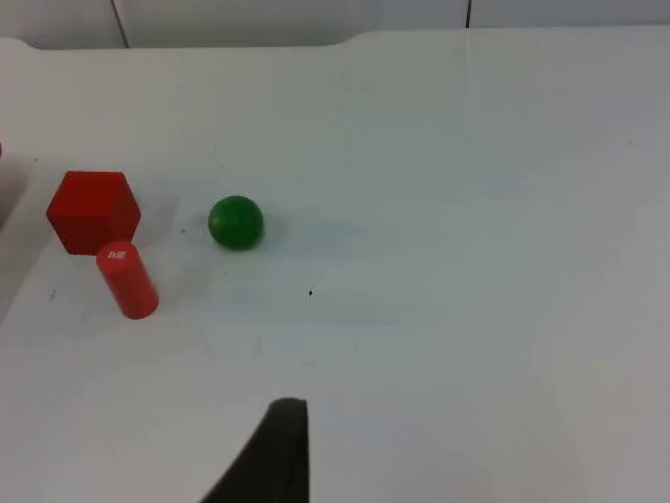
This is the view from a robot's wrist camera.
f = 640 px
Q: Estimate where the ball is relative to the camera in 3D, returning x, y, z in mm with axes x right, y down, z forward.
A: (-77, -41, 500)
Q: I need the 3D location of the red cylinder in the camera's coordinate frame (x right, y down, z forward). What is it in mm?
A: (-147, -5, 442)
